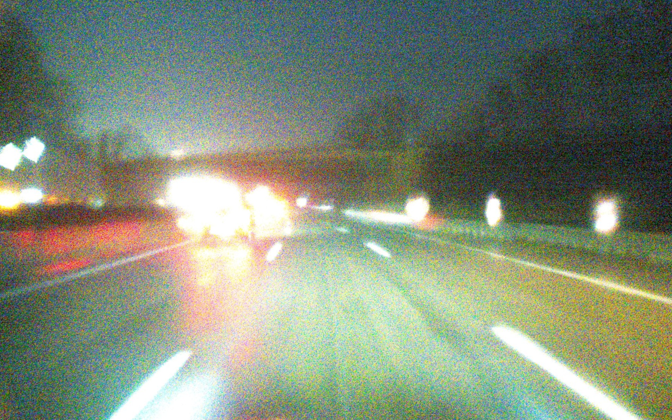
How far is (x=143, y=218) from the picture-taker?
2437 cm

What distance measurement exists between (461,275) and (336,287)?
11.5 ft

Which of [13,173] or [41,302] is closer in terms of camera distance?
[41,302]

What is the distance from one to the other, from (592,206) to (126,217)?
16.9m

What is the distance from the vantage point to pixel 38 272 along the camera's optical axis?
13443mm

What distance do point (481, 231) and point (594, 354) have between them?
23.8 metres

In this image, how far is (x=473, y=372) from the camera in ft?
18.2

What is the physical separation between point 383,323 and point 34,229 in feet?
35.0

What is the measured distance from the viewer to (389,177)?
198 feet

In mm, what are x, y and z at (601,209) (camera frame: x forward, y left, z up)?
(19499, -8964, 26)

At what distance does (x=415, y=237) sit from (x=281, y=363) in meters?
37.1

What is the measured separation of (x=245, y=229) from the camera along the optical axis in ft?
69.2

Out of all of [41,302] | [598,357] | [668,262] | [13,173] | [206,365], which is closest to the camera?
[206,365]

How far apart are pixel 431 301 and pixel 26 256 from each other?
906 centimetres

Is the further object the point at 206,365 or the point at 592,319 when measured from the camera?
the point at 592,319

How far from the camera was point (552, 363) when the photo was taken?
581 centimetres

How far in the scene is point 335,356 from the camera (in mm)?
6096

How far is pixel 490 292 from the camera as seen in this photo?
35.2 feet

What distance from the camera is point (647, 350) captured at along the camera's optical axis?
6.28 metres

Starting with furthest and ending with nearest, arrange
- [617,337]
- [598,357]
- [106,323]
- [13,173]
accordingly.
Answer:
1. [13,173]
2. [106,323]
3. [617,337]
4. [598,357]

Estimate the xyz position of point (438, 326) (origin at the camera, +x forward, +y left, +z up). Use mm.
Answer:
(7721, -1368, -1479)

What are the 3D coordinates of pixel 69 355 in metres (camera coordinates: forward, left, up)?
(6.01, 2.75, -1.43)

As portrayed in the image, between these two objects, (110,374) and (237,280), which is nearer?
(110,374)
